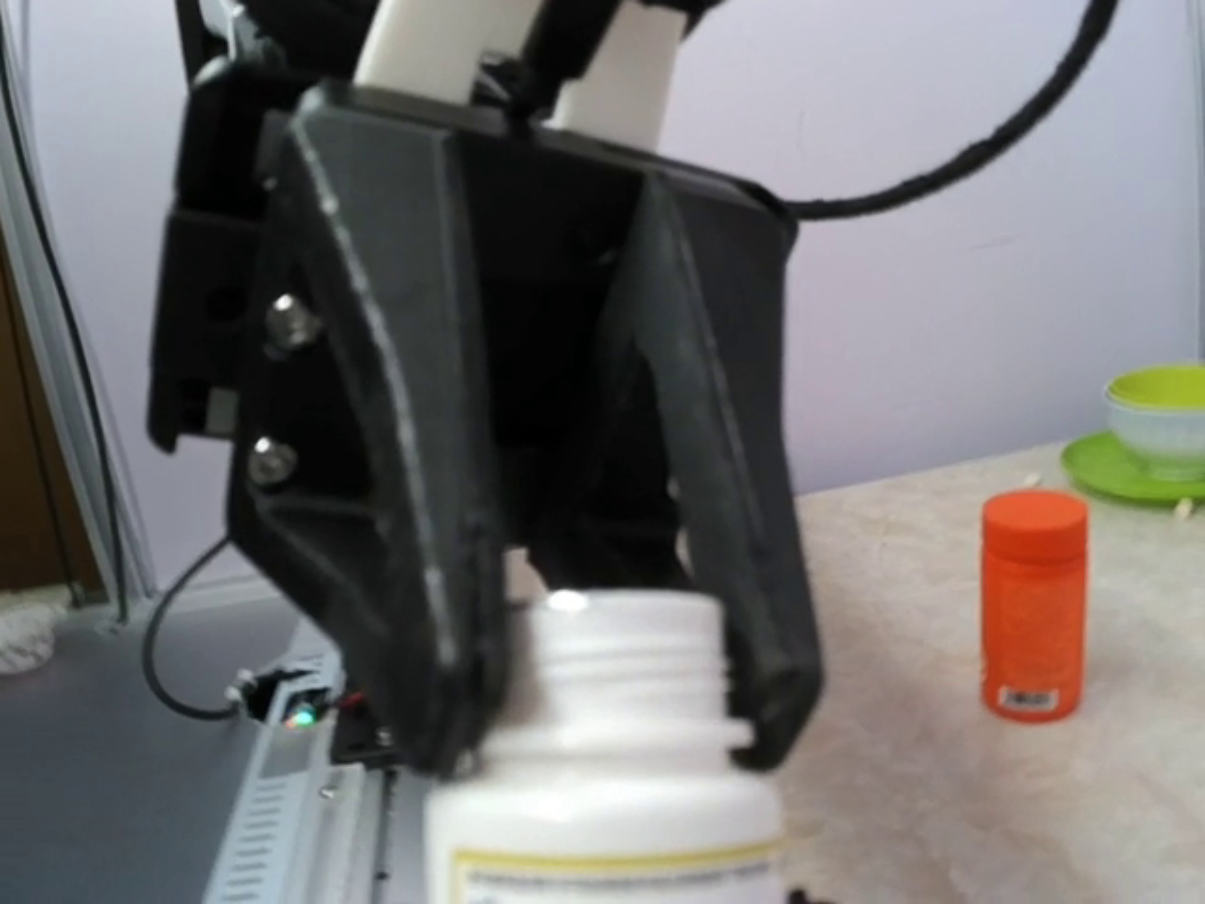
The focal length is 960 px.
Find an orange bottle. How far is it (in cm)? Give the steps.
Location: (1034, 603)
Opposite edges: (981, 606), (1085, 606)
Size in the image = 1085 - 981 = 104 px
True size ~ 5.0 cm
Distance = focal length * true size / size in the image = 960 * 5.0 / 104 = 46.2 cm
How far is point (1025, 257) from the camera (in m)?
0.802
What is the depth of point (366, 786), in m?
0.480
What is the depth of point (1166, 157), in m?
0.795
